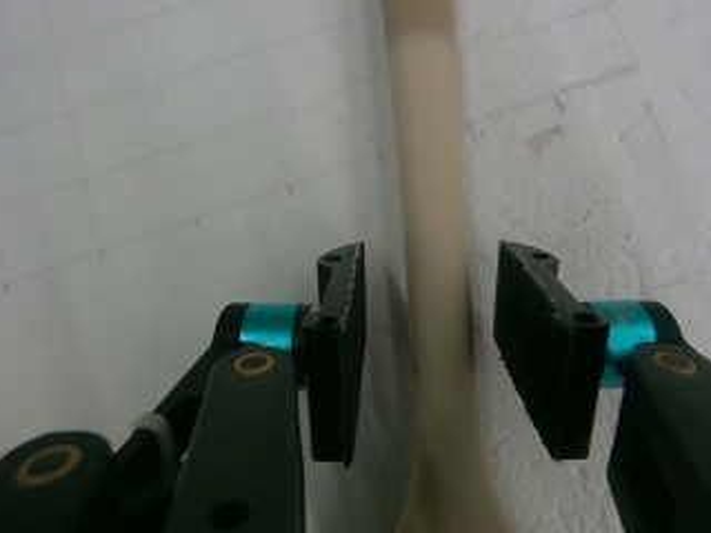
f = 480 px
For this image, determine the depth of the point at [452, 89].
approximately 4.8 inches

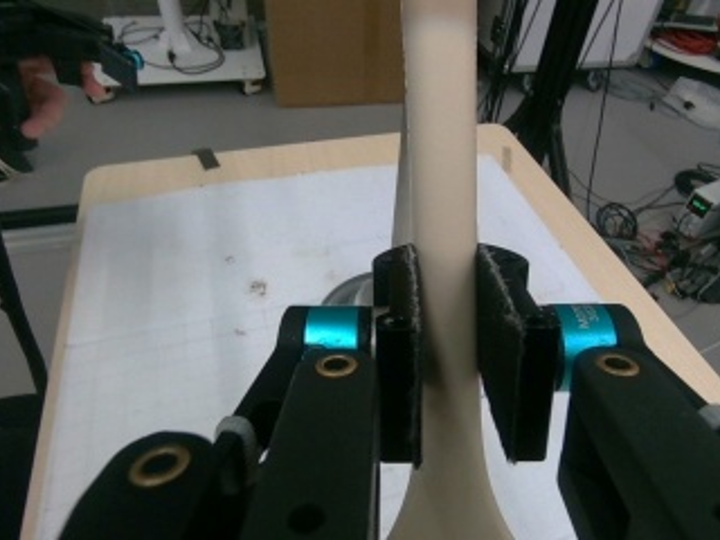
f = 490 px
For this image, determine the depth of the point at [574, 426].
approximately 2.7 inches

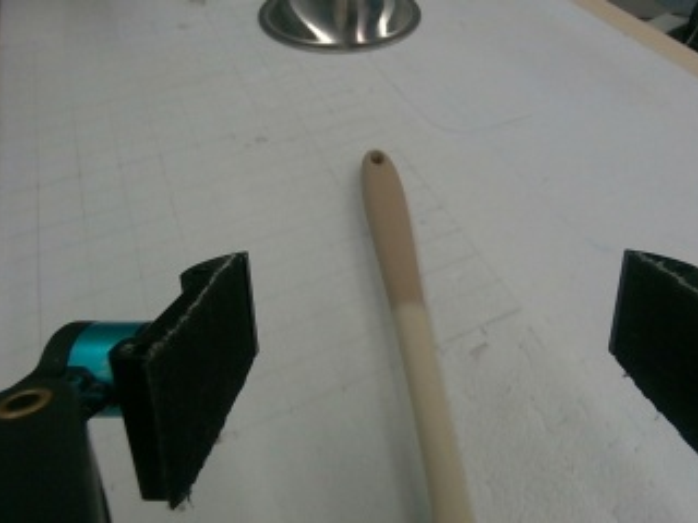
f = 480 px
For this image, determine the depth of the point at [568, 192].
approximately 10.9 inches

